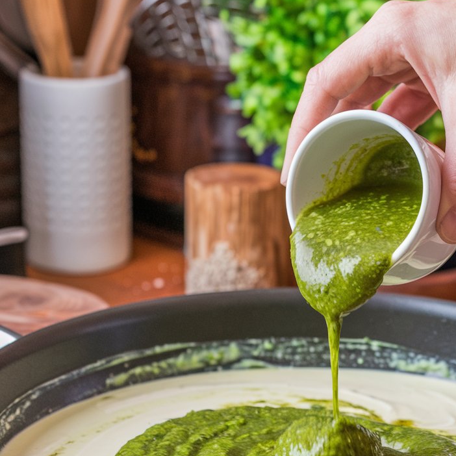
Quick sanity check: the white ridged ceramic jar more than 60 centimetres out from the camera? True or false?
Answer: True
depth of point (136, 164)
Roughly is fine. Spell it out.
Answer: One hundred seventeen centimetres
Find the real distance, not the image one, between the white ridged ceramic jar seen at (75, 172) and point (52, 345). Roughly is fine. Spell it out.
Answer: Twenty-eight centimetres
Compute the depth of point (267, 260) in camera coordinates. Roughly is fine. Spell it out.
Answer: One hundred five centimetres
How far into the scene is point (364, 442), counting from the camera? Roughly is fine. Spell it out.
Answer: Seventy-nine centimetres
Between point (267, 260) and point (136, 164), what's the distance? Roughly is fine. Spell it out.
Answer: Eighteen centimetres
